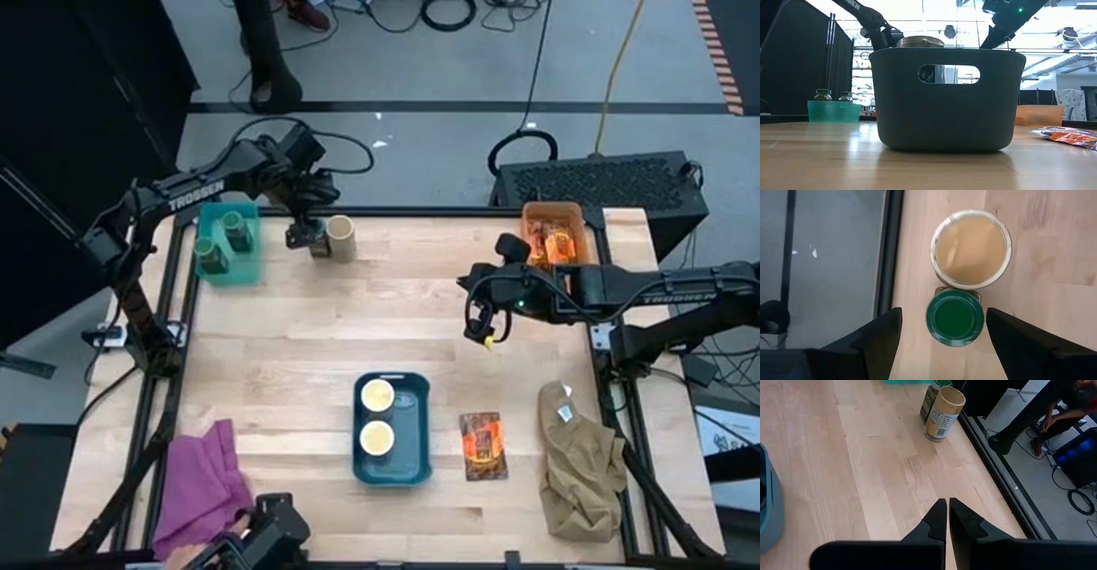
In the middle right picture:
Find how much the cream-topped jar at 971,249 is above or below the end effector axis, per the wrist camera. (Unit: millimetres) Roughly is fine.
Up: 38 mm.

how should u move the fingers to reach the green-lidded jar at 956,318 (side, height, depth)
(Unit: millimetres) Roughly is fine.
Right: 9 mm, down: 10 mm, forward: 15 mm.

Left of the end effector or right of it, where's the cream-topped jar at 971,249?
Right.

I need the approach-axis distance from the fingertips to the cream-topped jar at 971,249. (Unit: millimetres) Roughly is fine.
28 mm.

